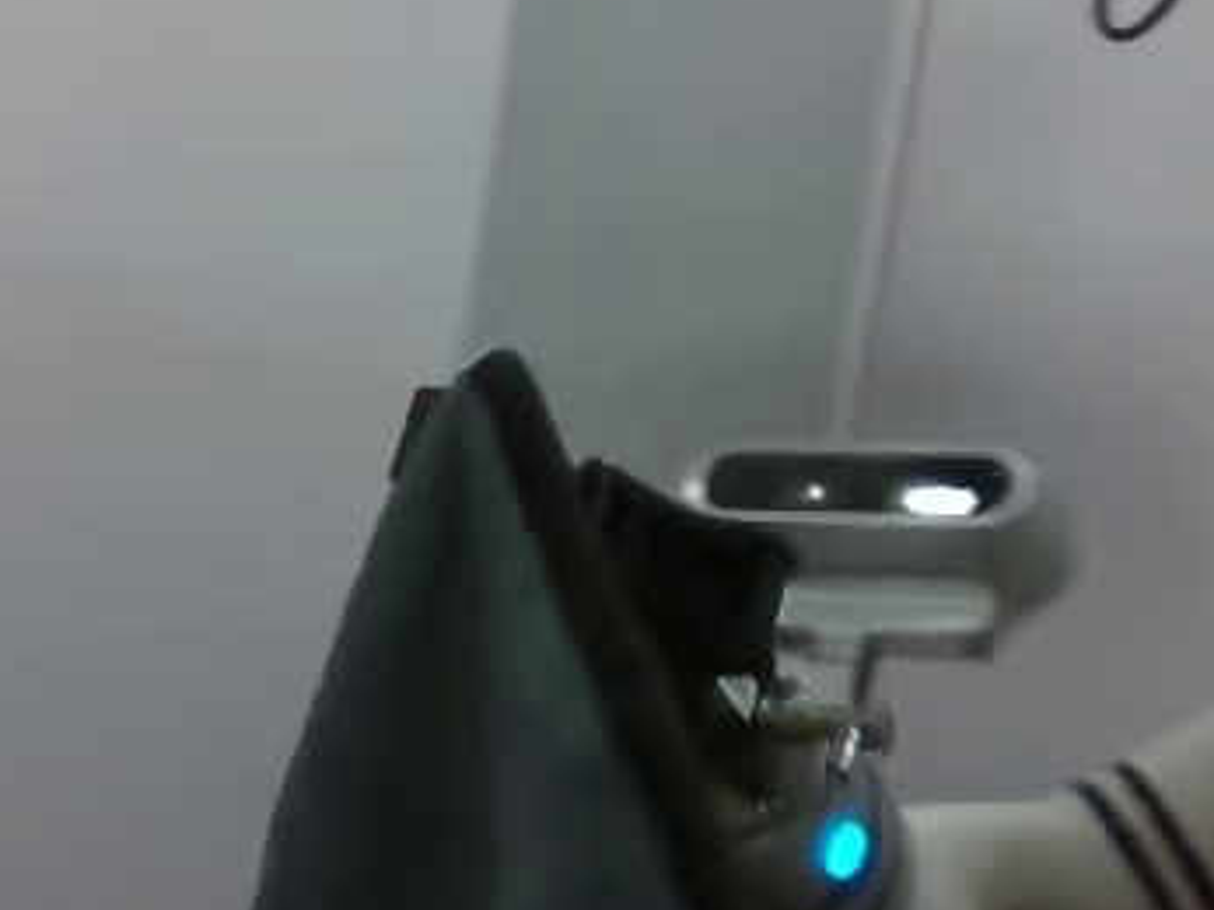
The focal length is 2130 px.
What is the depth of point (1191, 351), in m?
0.994
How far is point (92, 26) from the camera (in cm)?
84.9
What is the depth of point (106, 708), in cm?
88.1
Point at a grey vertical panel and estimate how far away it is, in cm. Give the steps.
Pixel: (715, 57)
Endpoints: (517, 13), (883, 70)
Span in the image = √((883 − 517)² + (70 − 13)²) = 370 px
Actual span ≈ 16.9 cm
Depth = focal length × actual span ÷ span in the image = 2130 × 16.9 ÷ 370 = 97.3 cm
